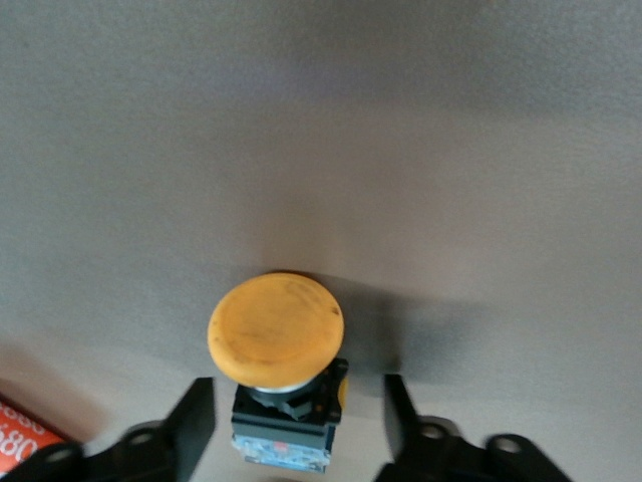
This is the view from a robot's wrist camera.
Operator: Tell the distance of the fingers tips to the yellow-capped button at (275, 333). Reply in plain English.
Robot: About 3 in straight-line.
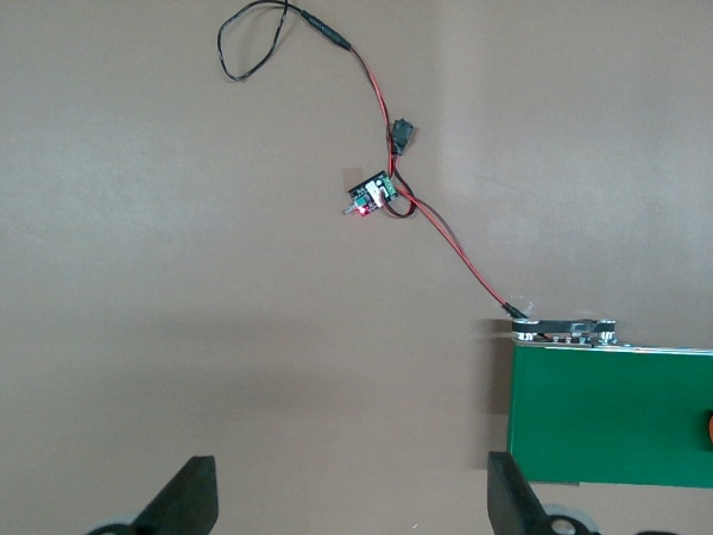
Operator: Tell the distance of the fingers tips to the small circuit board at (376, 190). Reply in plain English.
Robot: About 16 in straight-line.
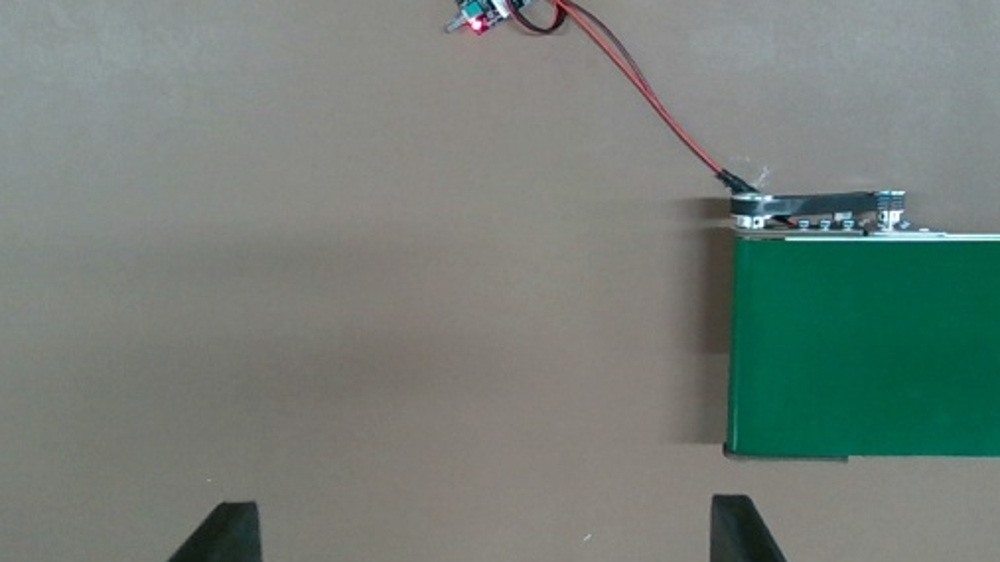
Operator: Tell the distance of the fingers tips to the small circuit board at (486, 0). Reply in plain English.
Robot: About 17 in straight-line.
